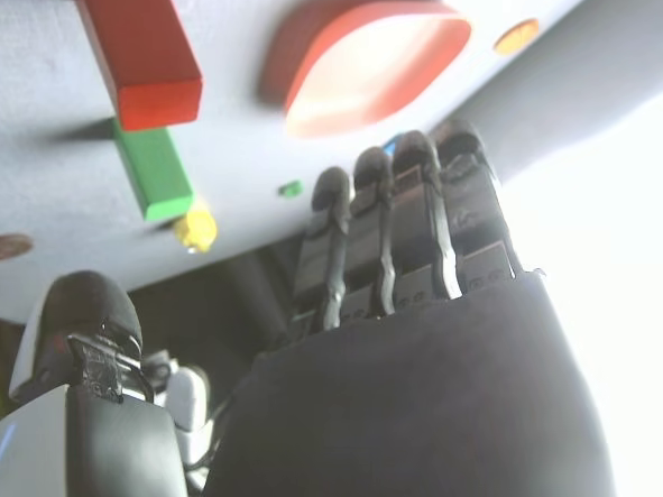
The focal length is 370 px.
Query: What is the distance between the camera and point x=140, y=155? No need to be exact.
Result: 239 millimetres
Query: Give me the depth of point x=229, y=18. No need to be exact.
Result: 198 millimetres
Query: Point x=54, y=117 and point x=117, y=31: which one is nearer to the camera?
Result: point x=117, y=31
Query: Looking at this photo, what's the depth of point x=134, y=73? No need to be exact.
Result: 127 millimetres
Query: I want to know how far point x=288, y=269 is from the camera. No need to be exact.
Result: 1020 millimetres
Query: Find the depth of point x=101, y=109. No need to be exact.
Result: 228 millimetres
